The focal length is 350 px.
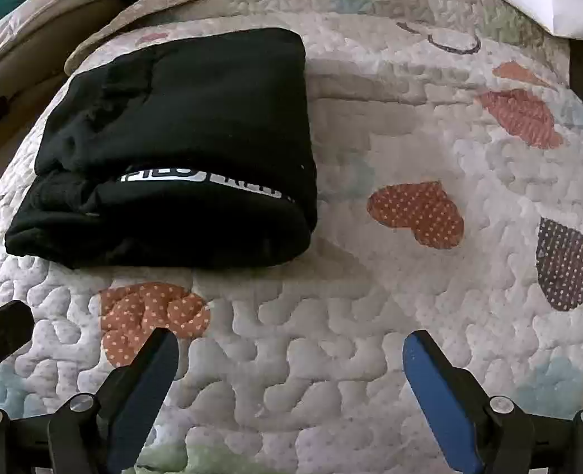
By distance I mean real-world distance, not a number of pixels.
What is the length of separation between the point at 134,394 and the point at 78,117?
187mm

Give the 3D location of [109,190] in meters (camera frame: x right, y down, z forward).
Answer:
(-0.083, -0.021, 0.142)

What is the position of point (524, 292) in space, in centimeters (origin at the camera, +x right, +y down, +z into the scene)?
(14.2, 3.3, 17.3)

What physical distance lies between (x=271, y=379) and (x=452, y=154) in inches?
8.18

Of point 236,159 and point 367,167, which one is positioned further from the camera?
point 367,167

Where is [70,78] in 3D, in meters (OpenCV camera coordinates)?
(-0.287, -0.207, 0.346)

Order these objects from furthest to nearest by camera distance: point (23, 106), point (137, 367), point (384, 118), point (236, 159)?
point (23, 106)
point (384, 118)
point (236, 159)
point (137, 367)

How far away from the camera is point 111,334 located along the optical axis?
15.4 cm

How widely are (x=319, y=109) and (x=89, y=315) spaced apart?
226 millimetres

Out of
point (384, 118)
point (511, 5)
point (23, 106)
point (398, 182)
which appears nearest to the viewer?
point (398, 182)

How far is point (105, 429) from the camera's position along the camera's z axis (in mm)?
62

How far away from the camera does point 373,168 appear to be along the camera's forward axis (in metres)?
0.232

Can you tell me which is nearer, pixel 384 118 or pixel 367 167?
pixel 367 167

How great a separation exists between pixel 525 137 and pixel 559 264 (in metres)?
0.129

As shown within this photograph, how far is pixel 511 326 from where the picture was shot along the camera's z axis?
0.531 feet

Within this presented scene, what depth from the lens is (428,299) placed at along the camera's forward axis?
175 millimetres

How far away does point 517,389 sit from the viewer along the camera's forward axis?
14.0 cm

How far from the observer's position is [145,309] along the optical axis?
0.541ft

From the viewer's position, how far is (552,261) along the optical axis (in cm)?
18.4

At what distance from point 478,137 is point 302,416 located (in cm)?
25.0

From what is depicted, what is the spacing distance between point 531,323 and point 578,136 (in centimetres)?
23.5

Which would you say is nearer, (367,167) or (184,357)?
(184,357)

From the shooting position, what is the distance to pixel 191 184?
0.136 meters
